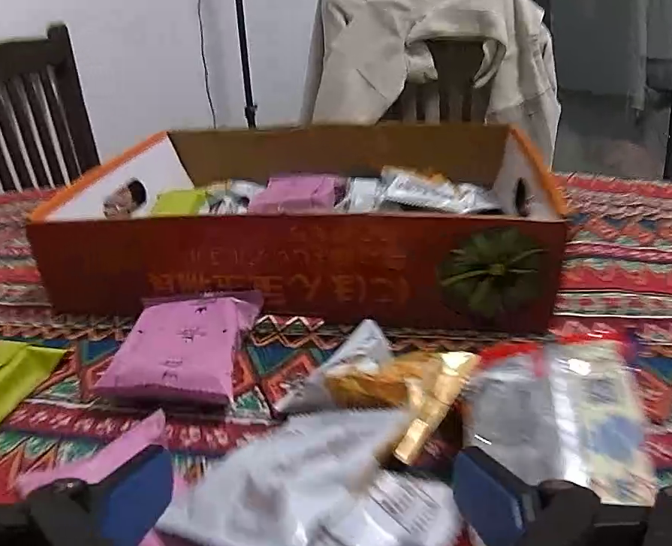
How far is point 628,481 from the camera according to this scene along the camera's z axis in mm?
166

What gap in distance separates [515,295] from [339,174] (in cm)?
25.6

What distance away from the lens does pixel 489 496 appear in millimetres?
106

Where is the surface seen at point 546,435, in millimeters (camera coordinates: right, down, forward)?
(78, 58, 188)

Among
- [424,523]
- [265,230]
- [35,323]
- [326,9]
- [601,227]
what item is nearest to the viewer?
[424,523]

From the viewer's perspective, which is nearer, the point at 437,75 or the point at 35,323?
the point at 35,323

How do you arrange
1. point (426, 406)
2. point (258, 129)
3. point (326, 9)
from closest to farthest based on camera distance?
1. point (426, 406)
2. point (258, 129)
3. point (326, 9)

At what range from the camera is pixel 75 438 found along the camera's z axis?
240 mm

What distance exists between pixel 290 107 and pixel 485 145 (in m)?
1.388

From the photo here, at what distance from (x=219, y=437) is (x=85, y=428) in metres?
0.071

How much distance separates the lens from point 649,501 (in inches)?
6.18

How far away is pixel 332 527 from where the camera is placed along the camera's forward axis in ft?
0.524

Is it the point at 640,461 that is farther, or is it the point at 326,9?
the point at 326,9

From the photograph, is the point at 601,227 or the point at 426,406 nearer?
the point at 426,406

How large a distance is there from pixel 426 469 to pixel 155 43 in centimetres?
145.5

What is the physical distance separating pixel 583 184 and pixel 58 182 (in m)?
0.940

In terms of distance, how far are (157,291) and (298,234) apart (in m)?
0.100

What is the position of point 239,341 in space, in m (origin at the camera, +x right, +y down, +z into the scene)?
(-0.052, 0.037, 0.297)

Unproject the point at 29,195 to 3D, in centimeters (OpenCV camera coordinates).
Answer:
(-37.8, -10.3, 61.5)

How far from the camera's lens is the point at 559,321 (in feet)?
1.009

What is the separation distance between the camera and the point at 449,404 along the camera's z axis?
22.1 cm

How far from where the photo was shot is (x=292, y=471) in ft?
0.574

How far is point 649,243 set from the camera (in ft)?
1.311
